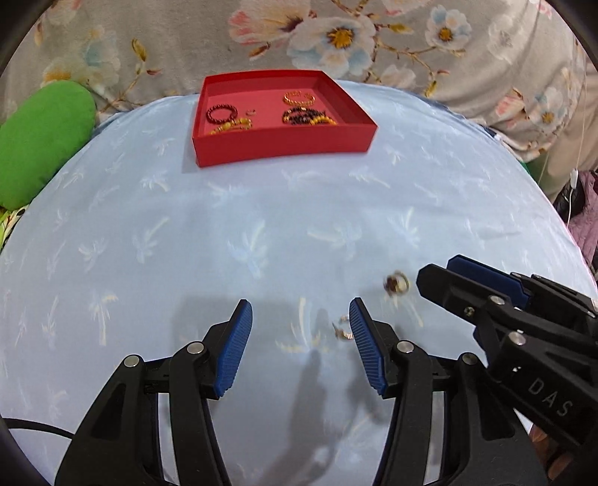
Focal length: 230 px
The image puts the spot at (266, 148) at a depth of 10.4 in.
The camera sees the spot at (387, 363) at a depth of 2.7 in.
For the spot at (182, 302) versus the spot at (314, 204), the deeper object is the spot at (314, 204).
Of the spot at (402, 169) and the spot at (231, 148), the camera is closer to the spot at (231, 148).
